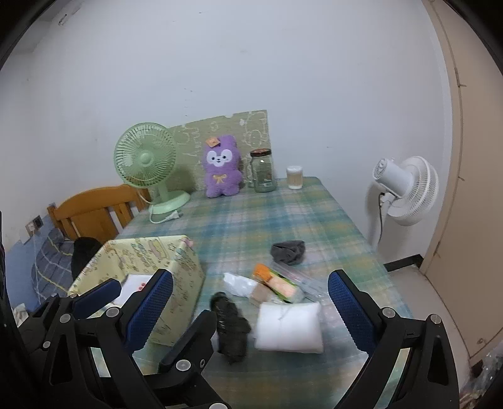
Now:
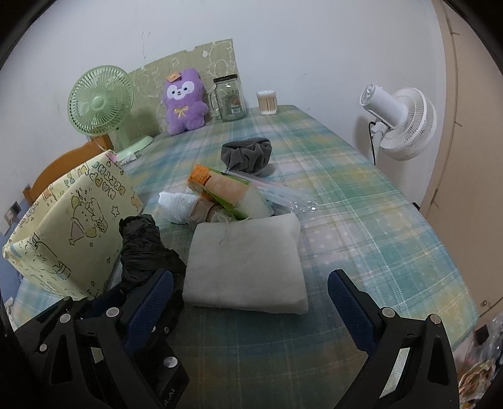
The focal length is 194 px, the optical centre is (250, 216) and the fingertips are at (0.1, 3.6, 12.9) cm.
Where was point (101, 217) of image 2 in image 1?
[185, 290]
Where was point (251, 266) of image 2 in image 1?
[296, 331]
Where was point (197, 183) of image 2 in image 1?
[260, 277]
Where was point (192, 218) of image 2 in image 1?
[252, 295]
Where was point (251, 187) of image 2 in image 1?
[296, 286]
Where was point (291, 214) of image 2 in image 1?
[317, 303]
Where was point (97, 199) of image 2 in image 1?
[183, 277]
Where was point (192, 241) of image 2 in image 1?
[260, 315]
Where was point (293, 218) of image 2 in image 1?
[318, 305]
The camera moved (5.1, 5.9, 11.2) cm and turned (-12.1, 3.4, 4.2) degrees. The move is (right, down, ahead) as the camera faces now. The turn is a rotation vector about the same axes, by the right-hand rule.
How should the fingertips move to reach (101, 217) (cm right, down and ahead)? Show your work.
Same point in image 1: (185, 290)
Lens distortion: too large to triangulate
Estimated depth: about 15.9 cm
Right of the camera: about -15.6 cm
Down from the camera: about 0.1 cm
From the fingertips = (right, down, depth) - fingertips = (-15.6, 0.1, 15.9) - (0.1, 3.6, 12.9) = (-15.7, -3.5, 3.0) cm
Would closing now pinch that exact spot? no
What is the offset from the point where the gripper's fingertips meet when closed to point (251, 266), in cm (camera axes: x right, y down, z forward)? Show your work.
Same point in image 1: (296, 331)
Lens distortion: too large to triangulate
Estimated depth: about 11.9 cm
Right of the camera = (x - centre x) * depth / focal length = (251 - 250) * 11.9 / 194 = 0.1 cm
Down from the camera = (y - centre y) * depth / focal length = (266 - 216) * 11.9 / 194 = 3.1 cm
From the fingertips = (right, down, depth) - fingertips = (0.1, 3.1, 11.9) - (0.1, 3.6, 12.9) = (0.0, -0.5, -1.0) cm
Would closing now pinch that exact spot? yes
